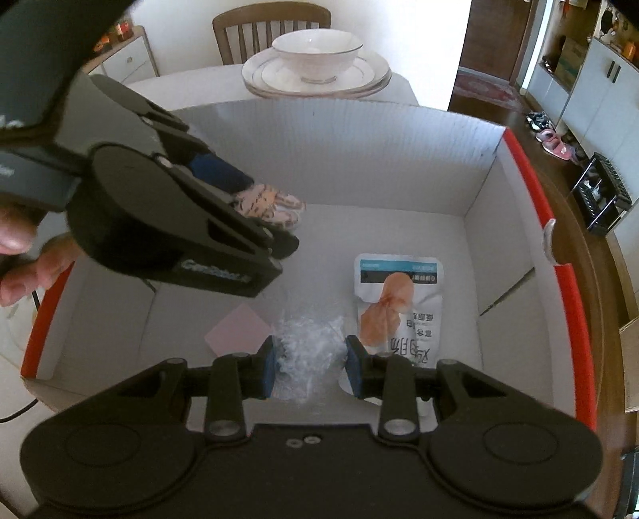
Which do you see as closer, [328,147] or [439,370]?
[439,370]

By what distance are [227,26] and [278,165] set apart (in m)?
1.024

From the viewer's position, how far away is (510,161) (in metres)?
0.160

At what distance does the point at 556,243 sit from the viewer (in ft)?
0.737

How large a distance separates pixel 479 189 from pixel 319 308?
0.168m

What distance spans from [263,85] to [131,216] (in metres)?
0.329

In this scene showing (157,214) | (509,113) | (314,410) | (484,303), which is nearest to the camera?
(157,214)

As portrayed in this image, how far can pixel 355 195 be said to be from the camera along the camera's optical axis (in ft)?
0.819

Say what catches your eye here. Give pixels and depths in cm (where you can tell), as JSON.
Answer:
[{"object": "box walls", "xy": [491, 223], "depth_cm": 19.7}, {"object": "wooden chair", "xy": [273, 13]}, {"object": "toy", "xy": [267, 205], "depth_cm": 17.8}, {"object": "crumpled clear plastic wrapper", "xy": [309, 351]}, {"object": "pink paper square", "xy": [239, 327], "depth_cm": 20.3}]

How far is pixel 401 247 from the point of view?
24.0 centimetres

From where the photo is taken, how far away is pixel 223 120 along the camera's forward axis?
0.191 meters

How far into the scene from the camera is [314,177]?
0.777ft

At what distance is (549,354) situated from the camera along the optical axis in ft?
0.368

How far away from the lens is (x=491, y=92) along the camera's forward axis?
70.92 inches

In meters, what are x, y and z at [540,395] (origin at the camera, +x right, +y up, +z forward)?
(0.118, -0.064, 0.112)

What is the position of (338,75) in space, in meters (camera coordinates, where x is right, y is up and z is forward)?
(0.031, 0.254, 0.320)

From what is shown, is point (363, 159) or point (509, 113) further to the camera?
point (509, 113)

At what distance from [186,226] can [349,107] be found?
14.7 centimetres
